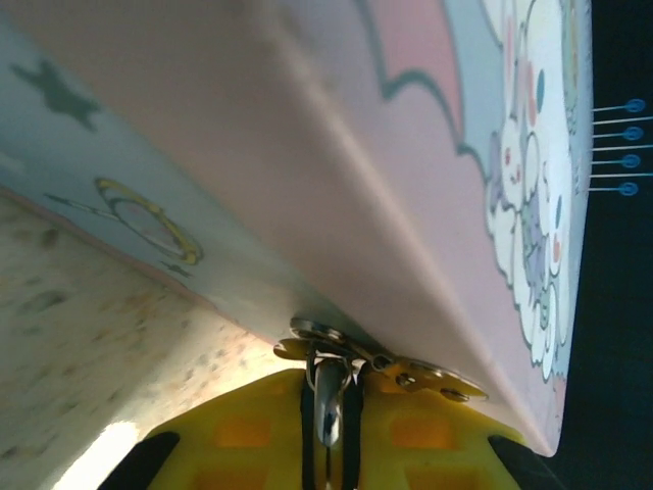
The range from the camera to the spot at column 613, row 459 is 20.5 in.
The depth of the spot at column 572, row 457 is 21.5 in.
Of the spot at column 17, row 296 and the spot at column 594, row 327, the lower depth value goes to the spot at column 17, row 296.
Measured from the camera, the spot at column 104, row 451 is 3.4 in away.
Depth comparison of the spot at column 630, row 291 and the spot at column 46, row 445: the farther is the spot at column 630, row 291.
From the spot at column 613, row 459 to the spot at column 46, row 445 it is 26.3 in.
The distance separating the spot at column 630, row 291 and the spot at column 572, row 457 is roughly 9.6 in.
